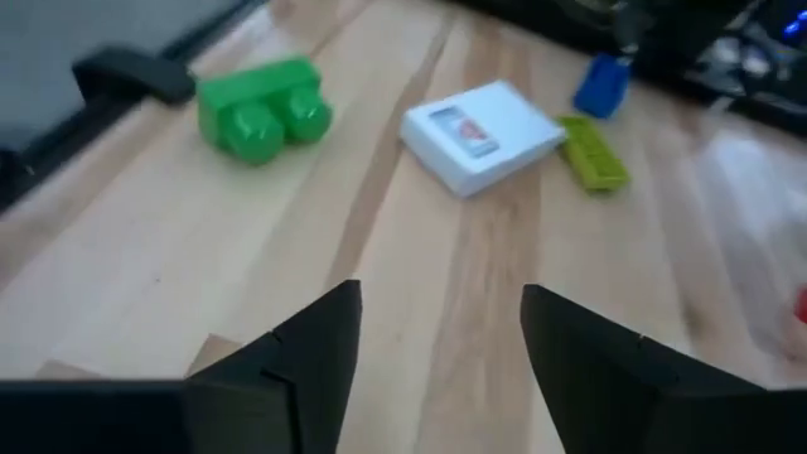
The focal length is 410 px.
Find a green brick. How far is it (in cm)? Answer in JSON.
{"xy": [262, 107], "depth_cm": 20.7}
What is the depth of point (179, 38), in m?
0.26
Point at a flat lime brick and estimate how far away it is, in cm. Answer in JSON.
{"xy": [593, 150], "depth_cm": 28.3}
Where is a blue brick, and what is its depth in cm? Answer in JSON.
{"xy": [603, 82], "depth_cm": 33.0}
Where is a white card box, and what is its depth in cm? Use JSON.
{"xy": [481, 134], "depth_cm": 25.0}
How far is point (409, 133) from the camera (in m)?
0.24
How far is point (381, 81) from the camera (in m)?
0.29
